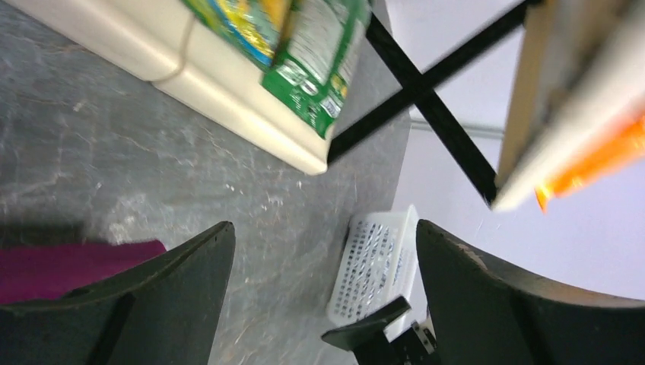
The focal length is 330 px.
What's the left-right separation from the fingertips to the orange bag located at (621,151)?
0.209 m right

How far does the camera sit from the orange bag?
0.229 m

